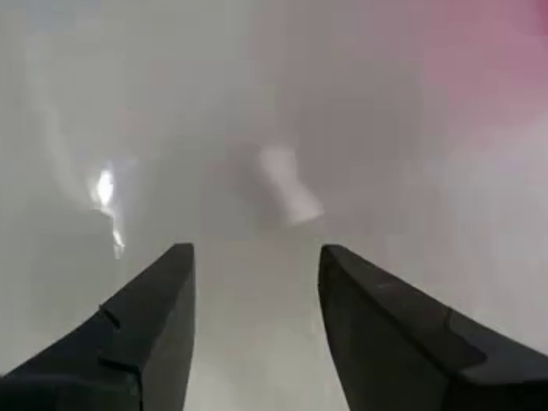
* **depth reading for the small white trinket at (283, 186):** 16.2 centimetres
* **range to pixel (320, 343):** 16.5 centimetres
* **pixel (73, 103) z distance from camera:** 15.1 centimetres
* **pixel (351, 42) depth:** 16.4 centimetres
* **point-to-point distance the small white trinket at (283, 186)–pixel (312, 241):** 2.0 centimetres
